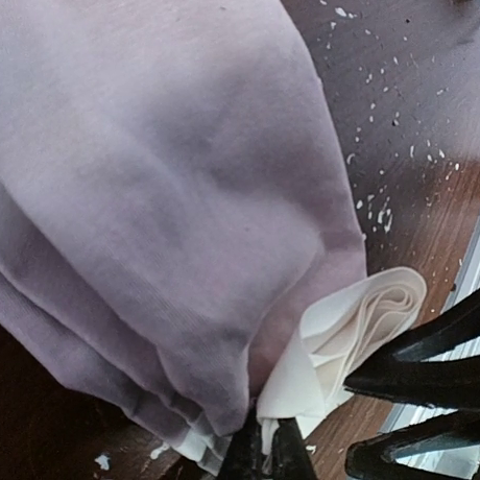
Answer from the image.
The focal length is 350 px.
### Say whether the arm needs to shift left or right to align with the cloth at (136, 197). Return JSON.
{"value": "left"}

